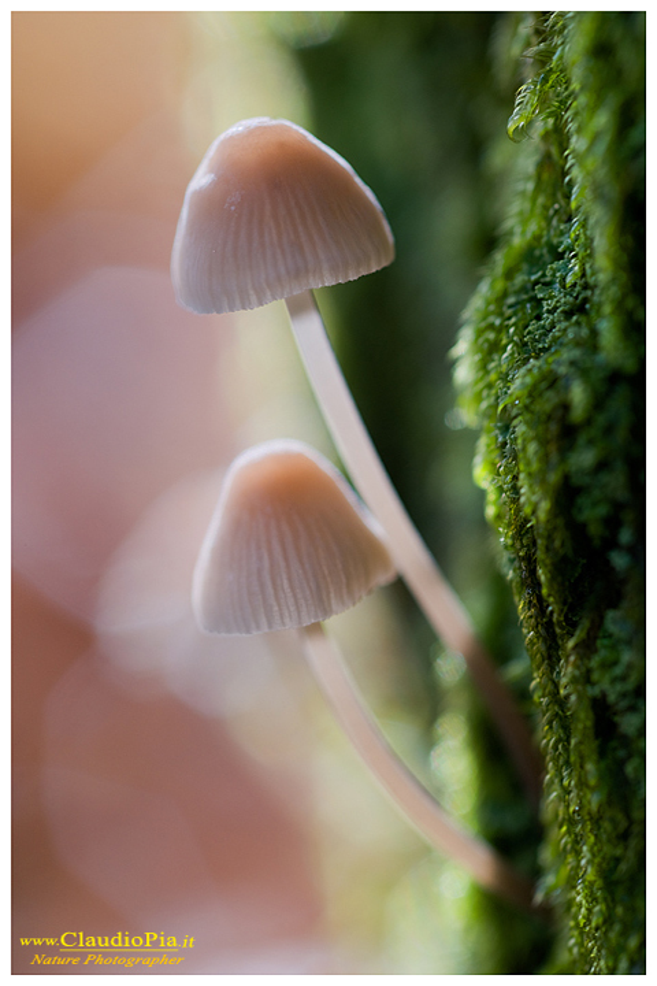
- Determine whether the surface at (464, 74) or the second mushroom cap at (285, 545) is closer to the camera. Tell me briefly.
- The second mushroom cap at (285, 545), I think.
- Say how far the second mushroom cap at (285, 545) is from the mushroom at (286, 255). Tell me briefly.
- It's about 1.7 centimeters.
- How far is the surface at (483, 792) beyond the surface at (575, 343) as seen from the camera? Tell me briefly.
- Depth difference is 3.1 centimeters.
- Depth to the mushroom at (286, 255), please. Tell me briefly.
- Around 5.3 centimeters.
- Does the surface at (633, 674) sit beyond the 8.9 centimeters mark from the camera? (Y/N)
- N
